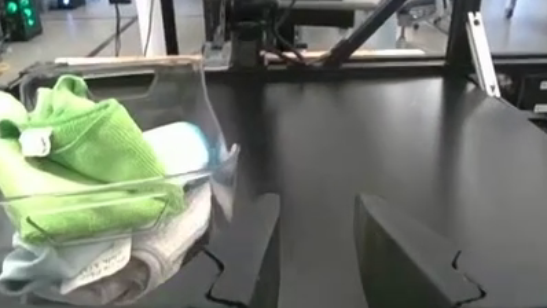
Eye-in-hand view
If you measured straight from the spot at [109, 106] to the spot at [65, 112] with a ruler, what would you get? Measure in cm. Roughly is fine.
3 cm
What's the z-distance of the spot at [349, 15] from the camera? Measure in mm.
1089 mm
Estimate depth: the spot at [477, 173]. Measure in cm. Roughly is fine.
45 cm
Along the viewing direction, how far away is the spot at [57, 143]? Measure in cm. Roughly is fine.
27 cm
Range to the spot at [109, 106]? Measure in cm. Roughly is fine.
27 cm
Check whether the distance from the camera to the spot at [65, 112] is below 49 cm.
yes
